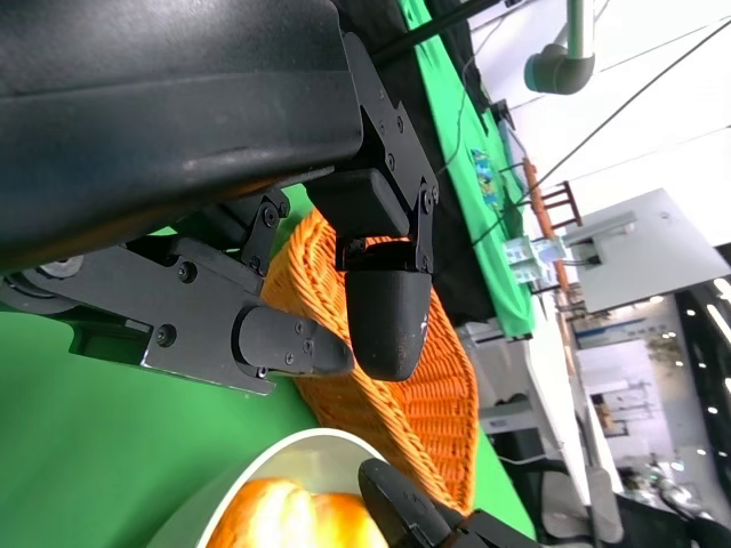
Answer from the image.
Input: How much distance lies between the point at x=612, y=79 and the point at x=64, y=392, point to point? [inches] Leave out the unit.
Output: 76.1
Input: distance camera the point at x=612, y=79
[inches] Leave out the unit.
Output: 64.8
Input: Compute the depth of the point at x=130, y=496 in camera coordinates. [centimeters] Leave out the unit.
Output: 23.3
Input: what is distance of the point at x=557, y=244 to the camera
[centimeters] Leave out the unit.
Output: 96.4
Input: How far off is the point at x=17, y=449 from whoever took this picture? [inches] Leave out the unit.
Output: 7.8
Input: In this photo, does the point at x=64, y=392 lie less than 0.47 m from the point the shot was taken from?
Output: yes
